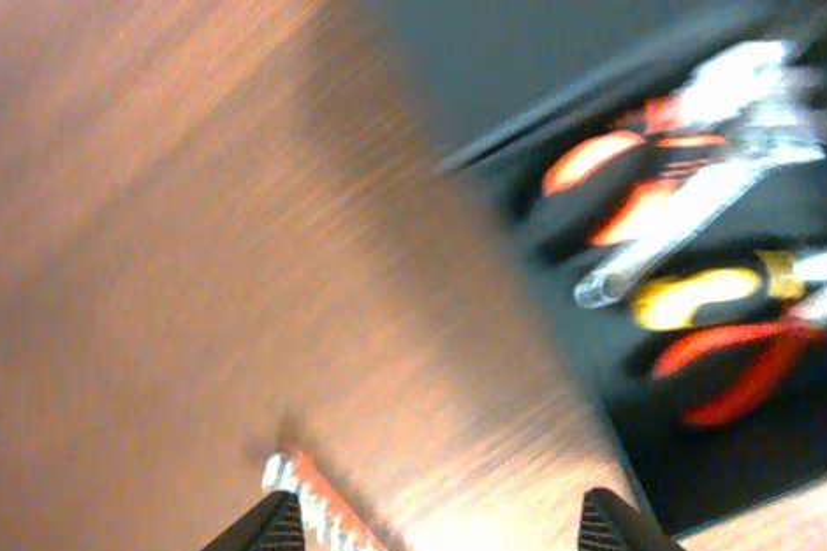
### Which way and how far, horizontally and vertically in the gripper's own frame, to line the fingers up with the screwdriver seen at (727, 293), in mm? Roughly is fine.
right 134mm, down 36mm

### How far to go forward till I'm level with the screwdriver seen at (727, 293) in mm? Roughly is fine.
177mm

